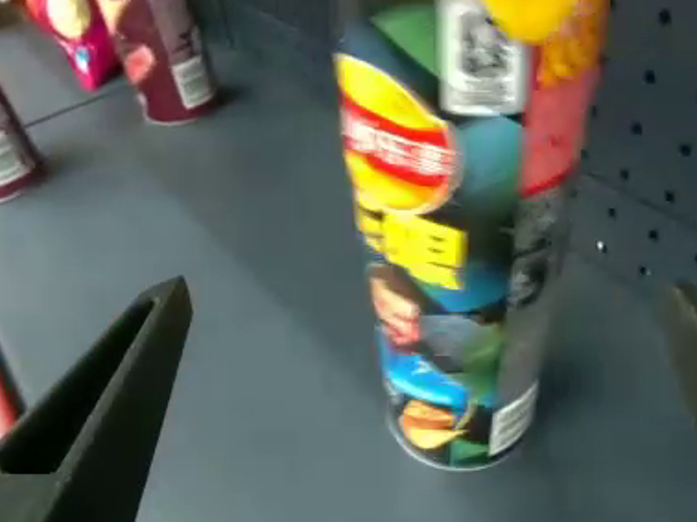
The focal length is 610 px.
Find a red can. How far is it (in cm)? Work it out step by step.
Pixel: (159, 58)
Edge pixels: (122, 61), (197, 30)
Size in the image = sqrt((197 - 122)**2 + (61 - 30)**2) = 81 px
Physical size ~ 6.1 cm
Depth = focal length * physical size / size in the image = 610 * 6.1 / 81 = 45.9 cm
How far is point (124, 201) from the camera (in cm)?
42.2
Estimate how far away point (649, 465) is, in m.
0.264
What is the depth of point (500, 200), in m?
0.156
